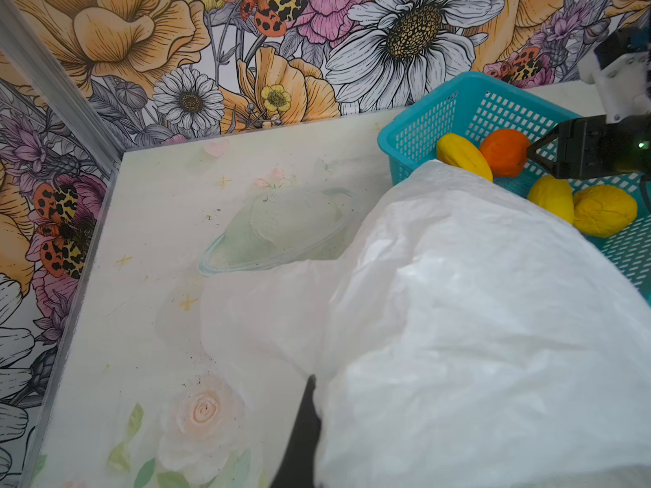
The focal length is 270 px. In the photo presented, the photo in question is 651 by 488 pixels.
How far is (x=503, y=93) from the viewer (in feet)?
1.498

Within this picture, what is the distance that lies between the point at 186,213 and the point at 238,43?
11.53 inches

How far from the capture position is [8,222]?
362mm

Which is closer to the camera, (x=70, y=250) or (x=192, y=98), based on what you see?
(x=70, y=250)

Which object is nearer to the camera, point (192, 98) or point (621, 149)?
point (621, 149)

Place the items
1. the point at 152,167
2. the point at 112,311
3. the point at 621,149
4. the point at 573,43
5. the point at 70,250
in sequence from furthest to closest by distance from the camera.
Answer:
the point at 573,43 → the point at 152,167 → the point at 70,250 → the point at 112,311 → the point at 621,149

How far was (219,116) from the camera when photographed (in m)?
0.570

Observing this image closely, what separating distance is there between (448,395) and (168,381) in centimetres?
38.1

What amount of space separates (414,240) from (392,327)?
0.030m

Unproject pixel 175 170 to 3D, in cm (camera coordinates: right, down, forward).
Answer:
(-28.9, -13.4, 52.4)

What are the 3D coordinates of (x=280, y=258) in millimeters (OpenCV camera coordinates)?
(-70, 20, 424)

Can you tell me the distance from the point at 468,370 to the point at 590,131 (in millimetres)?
392

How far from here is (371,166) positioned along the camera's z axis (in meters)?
0.519

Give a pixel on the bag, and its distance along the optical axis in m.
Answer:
(493, 338), 0.069 m

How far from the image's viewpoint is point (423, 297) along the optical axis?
0.074m

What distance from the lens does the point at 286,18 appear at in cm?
45.4

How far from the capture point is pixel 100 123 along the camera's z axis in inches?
20.67

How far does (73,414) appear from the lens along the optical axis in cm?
32.9
